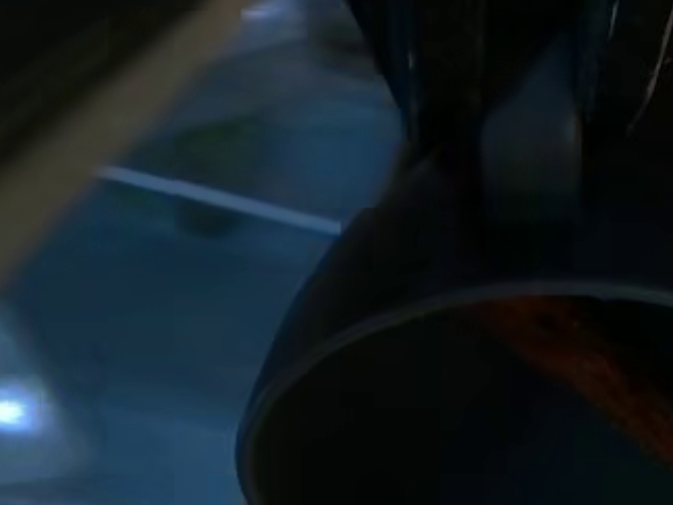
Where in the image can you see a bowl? (555, 460)
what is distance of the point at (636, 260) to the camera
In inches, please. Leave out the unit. 3.0
